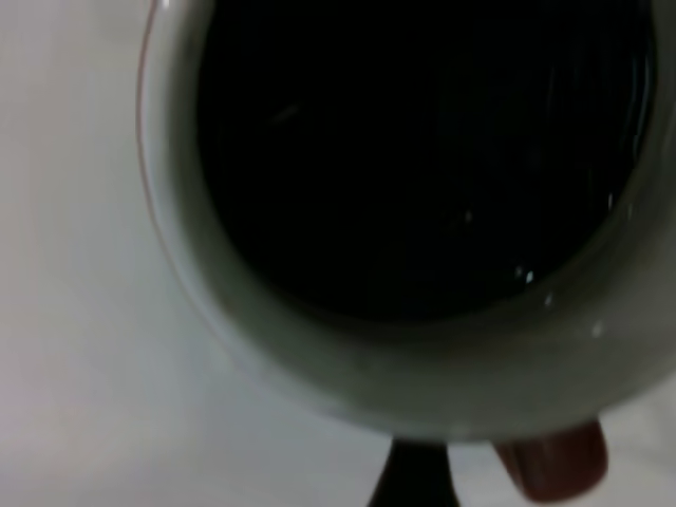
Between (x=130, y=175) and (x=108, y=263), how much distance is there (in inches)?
0.99

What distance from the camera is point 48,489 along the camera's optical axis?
195mm

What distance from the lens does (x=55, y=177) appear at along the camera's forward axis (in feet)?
0.544

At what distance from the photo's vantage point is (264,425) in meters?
0.195

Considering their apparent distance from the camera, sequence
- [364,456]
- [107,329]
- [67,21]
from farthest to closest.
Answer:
[364,456] → [107,329] → [67,21]

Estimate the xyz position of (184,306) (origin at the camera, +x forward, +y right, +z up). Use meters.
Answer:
(0.180, -0.041, -0.013)

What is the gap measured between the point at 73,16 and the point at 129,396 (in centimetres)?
10.3

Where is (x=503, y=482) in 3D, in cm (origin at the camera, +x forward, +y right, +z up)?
(21.0, 5.5, -7.2)

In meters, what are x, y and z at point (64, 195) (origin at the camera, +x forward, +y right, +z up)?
(0.168, -0.069, 0.016)

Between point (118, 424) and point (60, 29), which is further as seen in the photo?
point (118, 424)

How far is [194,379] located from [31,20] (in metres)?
0.103

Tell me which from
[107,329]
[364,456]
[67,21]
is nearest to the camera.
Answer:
[67,21]

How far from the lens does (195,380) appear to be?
18.8cm

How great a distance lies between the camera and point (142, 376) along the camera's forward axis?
186 mm

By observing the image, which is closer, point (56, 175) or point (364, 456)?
point (56, 175)

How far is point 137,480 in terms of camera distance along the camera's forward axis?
0.647 feet

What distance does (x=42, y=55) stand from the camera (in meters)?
0.156

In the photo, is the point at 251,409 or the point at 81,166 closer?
the point at 81,166

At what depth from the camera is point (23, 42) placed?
0.155 m

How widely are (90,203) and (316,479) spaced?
10.8cm

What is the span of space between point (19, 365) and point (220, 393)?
2.20 inches

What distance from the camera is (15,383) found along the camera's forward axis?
0.602ft
